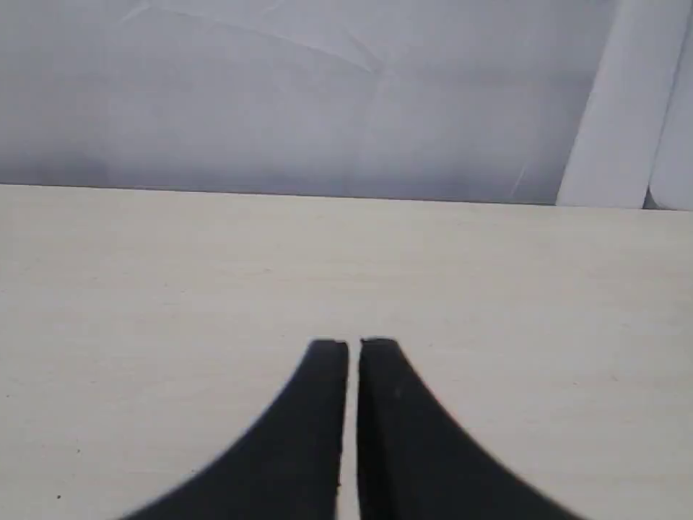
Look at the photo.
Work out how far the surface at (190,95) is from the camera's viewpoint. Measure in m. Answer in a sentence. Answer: The surface at (190,95) is at a depth of 0.671 metres.
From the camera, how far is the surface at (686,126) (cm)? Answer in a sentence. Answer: The camera is separated from the surface at (686,126) by 68.4 centimetres.
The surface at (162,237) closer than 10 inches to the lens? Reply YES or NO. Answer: NO
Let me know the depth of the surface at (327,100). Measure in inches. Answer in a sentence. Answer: From the lens, the surface at (327,100) is about 26.7 inches away.
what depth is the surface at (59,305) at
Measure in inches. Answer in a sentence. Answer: From where the picture was taken, the surface at (59,305) is about 19.2 inches away.
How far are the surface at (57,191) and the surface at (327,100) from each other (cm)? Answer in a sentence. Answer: Going straight from the surface at (57,191) to the surface at (327,100) covers 29.7 centimetres.
